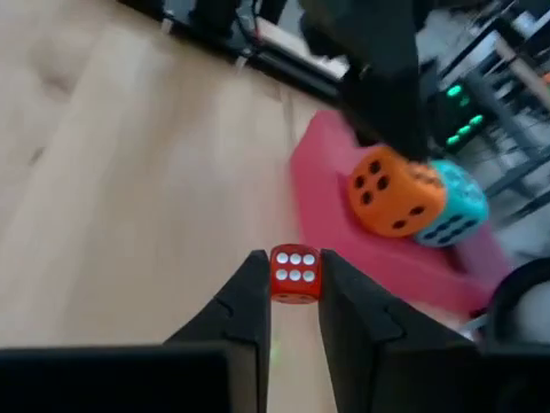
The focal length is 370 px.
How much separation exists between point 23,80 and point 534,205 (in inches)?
154.19

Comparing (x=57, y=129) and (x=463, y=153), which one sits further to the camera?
(x=463, y=153)

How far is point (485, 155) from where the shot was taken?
3439mm

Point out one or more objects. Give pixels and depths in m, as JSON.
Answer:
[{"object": "tiny red die", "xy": [295, 273], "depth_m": 0.097}]

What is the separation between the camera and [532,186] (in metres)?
3.264

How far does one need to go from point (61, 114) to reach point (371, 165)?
317mm

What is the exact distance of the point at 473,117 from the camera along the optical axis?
10.540 feet

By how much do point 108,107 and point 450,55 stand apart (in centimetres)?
453.5

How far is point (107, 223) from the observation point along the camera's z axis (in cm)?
26.9

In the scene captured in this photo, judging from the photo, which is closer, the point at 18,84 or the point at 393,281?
the point at 18,84

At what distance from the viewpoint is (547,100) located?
288.9 centimetres

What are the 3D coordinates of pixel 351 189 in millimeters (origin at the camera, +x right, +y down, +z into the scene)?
(90, -20, 447)

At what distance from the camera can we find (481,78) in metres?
3.334

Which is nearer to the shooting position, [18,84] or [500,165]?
[18,84]

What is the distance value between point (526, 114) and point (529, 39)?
725mm

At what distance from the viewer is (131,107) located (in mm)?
354

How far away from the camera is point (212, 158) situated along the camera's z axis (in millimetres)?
373

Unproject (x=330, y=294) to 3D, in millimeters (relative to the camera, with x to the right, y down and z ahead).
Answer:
(13, 20, 86)
